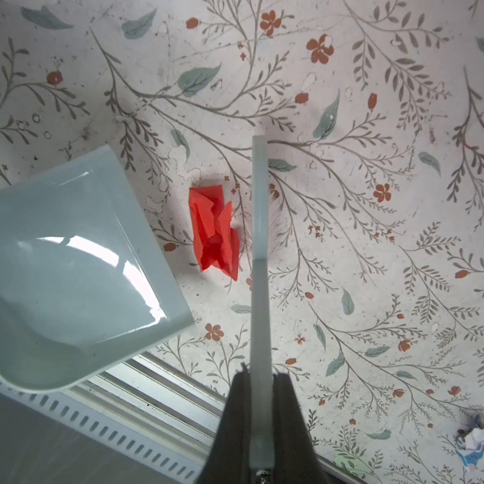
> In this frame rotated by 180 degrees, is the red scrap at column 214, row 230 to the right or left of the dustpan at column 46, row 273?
left
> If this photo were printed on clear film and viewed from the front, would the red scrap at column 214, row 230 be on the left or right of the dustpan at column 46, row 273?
right
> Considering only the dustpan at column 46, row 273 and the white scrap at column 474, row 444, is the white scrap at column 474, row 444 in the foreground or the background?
the background
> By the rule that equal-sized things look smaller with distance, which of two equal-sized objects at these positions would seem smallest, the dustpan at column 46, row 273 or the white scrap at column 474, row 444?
the white scrap
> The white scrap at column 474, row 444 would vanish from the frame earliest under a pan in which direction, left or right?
left
